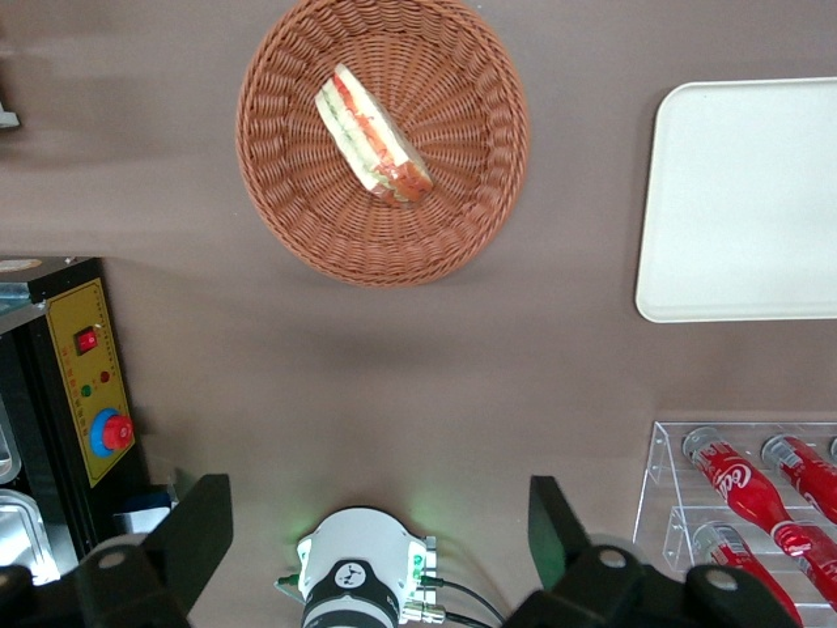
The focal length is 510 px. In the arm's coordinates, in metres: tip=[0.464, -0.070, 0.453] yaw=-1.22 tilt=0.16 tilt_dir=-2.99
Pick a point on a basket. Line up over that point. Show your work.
Basket: pixel (301, 224)
Going straight down, the gripper lands at: (420, 247)
Error right in the picture ≈ -0.130 m
Error up in the picture ≈ 0.028 m
Picture right, in the arm's axes = (cos(yaw), sin(yaw)) = (cos(-1.22), sin(-1.22)) = (0.344, -0.939)
Picture up, in the arm's axes = (-sin(yaw), cos(yaw)) = (0.939, 0.344)
Move = error right · picture right + error up · picture up = -0.130 · (0.344, -0.939) + 0.028 · (0.939, 0.344) = (-0.018, 0.132) m
New position = tip + move = (0.464, -0.070) + (-0.018, 0.132) = (0.446, 0.062) m
Distance to move = √((-0.018)² + 0.132²) = 0.133 m
Already lined up (within 0.02 m)? 0.133 ≥ 0.02, so no
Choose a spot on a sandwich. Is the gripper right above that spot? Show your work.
Sandwich: pixel (374, 130)
Going straight down, the gripper lands at: (420, 247)
Error right in the picture ≈ -0.038 m
Error up in the picture ≈ 0.121 m
Picture right, in the arm's axes = (cos(yaw), sin(yaw)) = (cos(-1.22), sin(-1.22)) = (0.344, -0.939)
Picture up, in the arm's axes = (-sin(yaw), cos(yaw)) = (0.939, 0.344)
Move = error right · picture right + error up · picture up = -0.038 · (0.344, -0.939) + 0.121 · (0.939, 0.344) = (0.101, 0.077) m
New position = tip + move = (0.464, -0.070) + (0.101, 0.077) = (0.565, 0.007) m
Distance to move = √(0.101² + 0.077²) = 0.127 m
Lined up (within 0.02 m)? 0.127 ≥ 0.02, so no
